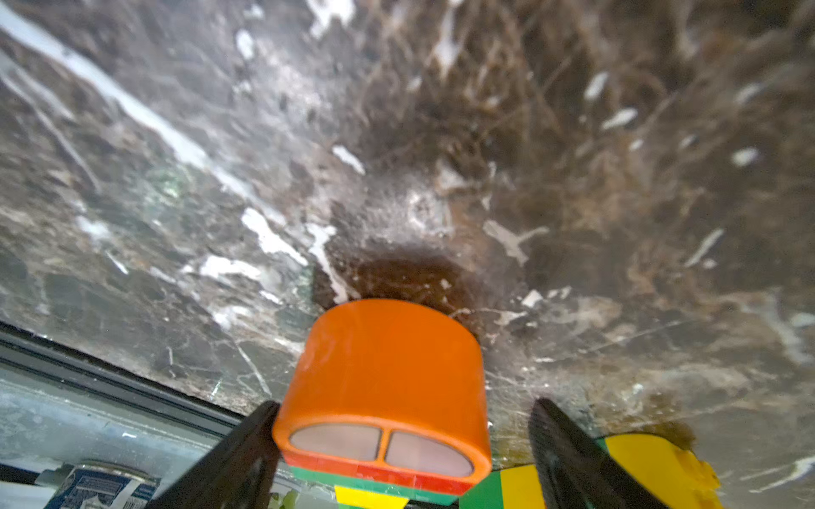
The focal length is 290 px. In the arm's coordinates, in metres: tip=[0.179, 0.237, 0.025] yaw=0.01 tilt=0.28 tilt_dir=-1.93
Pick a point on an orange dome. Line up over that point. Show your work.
Orange dome: pixel (387, 366)
Where the gripper would land: (413, 361)
Error right in the picture ~ -0.006 m
Error up in the picture ~ 0.032 m
Picture right, in the arm's axes = (cos(yaw), sin(yaw)) = (cos(0.01), sin(0.01)) = (1.000, 0.010)
Picture up, in the arm's axes = (-sin(yaw), cos(yaw)) = (-0.010, 1.000)
Move = error right * picture right + error up * picture up = -0.006 * (1.000, 0.010) + 0.032 * (-0.010, 1.000) = (-0.006, 0.032) m
Target = tip + move = (0.179, 0.237) + (-0.006, 0.032) = (0.173, 0.269) m
Length of the move = sqrt((-0.006)**2 + 0.032**2) = 0.033 m
Lined up before the move (within 0.02 m)? 0.033 >= 0.02, so no
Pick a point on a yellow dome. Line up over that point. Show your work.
Yellow dome: pixel (653, 467)
Where the gripper would land: (413, 361)
Error right in the picture ~ 0.102 m
Error up in the picture ~ -0.041 m
Picture right, in the arm's axes = (cos(yaw), sin(yaw)) = (cos(0.01), sin(0.01)) = (1.000, 0.010)
Picture up, in the arm's axes = (-sin(yaw), cos(yaw)) = (-0.010, 1.000)
Move = error right * picture right + error up * picture up = 0.102 * (1.000, 0.010) + (-0.041) * (-0.010, 1.000) = (0.102, -0.040) m
Target = tip + move = (0.179, 0.237) + (0.102, -0.040) = (0.281, 0.197) m
Length of the move = sqrt(0.102**2 + (-0.040)**2) = 0.110 m
Lined up before the move (within 0.02 m)? 0.110 >= 0.02, so no
